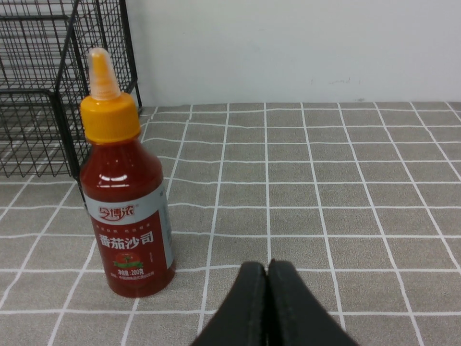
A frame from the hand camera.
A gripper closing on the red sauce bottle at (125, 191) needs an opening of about 0.05 m.
